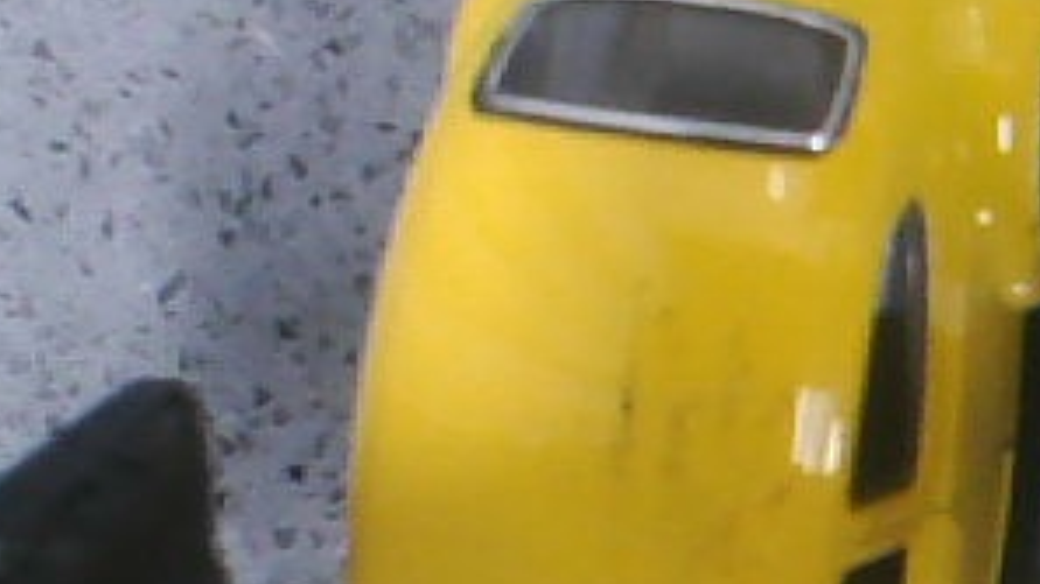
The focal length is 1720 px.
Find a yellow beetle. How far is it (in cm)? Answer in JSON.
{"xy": [716, 271], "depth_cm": 10.5}
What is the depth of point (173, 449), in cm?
9.9
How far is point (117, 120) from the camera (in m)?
0.167
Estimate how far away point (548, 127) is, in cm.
11.2
